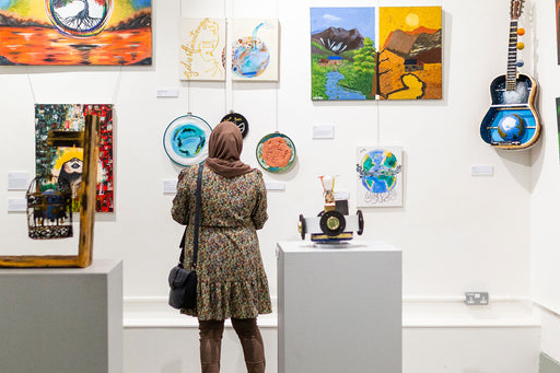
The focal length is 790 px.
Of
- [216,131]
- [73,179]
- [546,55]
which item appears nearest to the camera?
[73,179]

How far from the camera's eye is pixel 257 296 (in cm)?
440

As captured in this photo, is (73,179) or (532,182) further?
(532,182)

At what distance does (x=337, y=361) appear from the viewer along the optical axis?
4085mm

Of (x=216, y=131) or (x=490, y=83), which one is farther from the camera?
(x=490, y=83)

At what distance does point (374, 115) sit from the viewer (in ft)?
18.7

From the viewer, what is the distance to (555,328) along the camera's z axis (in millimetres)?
5379

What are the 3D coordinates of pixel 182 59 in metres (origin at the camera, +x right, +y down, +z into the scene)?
(-0.70, -0.91, 5.61)

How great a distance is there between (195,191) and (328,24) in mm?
1933

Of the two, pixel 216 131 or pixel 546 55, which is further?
pixel 546 55

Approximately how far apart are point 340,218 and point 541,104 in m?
2.11

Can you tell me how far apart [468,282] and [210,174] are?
2392mm

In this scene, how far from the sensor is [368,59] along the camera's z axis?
5.67 m

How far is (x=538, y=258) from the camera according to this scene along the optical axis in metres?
5.68

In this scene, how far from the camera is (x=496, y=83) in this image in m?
5.71

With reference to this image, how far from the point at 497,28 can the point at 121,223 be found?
304cm

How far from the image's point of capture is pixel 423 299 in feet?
18.9

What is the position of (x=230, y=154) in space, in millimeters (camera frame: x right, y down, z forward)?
(-280, -176, 4383)

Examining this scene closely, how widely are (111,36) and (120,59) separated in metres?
0.18

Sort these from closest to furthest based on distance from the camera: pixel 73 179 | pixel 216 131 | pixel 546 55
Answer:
pixel 73 179
pixel 216 131
pixel 546 55

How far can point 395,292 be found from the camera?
4080mm

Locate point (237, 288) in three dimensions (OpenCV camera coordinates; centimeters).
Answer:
(-24, 57, 437)

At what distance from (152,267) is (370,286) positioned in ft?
6.90
